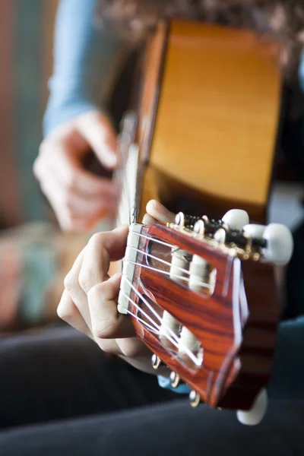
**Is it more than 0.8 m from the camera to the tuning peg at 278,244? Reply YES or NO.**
NO

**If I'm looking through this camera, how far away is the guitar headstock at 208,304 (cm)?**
The depth of the guitar headstock at 208,304 is 47 cm.

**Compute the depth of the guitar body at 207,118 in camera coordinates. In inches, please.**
The distance from the camera to the guitar body at 207,118 is 33 in.

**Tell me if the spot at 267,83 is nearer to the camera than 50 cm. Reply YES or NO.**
NO

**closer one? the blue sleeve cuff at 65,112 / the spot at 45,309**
Between the blue sleeve cuff at 65,112 and the spot at 45,309, the lens is nearest to the blue sleeve cuff at 65,112.

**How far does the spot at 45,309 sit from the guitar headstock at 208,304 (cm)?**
Straight-line distance, the guitar headstock at 208,304 to the spot at 45,309: 73 cm.

